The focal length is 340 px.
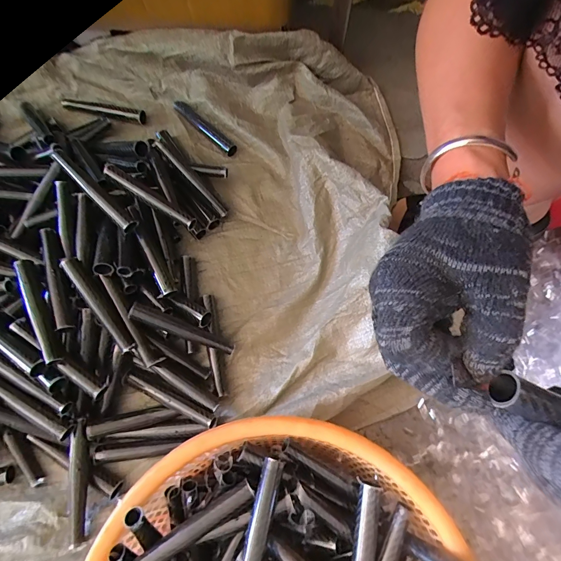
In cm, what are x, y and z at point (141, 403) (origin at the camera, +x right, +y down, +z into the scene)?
(-19.9, 17.7, 48.5)

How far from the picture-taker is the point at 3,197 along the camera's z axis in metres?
0.498

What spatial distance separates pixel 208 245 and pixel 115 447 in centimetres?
31.7

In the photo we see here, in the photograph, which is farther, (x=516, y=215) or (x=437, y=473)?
(x=437, y=473)

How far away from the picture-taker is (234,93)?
1.929 feet

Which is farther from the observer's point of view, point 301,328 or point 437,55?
point 301,328

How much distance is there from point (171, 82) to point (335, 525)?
693 millimetres

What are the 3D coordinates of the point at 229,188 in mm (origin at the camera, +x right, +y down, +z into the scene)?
(-85, -155, 565)

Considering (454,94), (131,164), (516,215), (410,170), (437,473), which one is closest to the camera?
(516,215)

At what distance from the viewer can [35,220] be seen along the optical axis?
476 mm

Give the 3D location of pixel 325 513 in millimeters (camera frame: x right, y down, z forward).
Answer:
(49, 254, 368)

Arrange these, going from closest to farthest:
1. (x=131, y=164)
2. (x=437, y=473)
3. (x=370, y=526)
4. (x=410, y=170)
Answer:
(x=370, y=526) → (x=437, y=473) → (x=131, y=164) → (x=410, y=170)

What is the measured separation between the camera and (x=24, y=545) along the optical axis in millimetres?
417

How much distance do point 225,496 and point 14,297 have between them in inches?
15.27

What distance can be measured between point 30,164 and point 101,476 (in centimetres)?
47.6

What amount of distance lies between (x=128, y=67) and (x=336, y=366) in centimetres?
58.6

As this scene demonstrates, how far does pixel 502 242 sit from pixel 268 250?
40.0cm

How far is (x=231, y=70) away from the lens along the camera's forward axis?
0.550 meters

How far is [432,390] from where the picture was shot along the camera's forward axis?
0.587 ft

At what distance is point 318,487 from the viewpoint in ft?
1.279

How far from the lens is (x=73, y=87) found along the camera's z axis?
0.586 meters

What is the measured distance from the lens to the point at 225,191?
0.560 meters
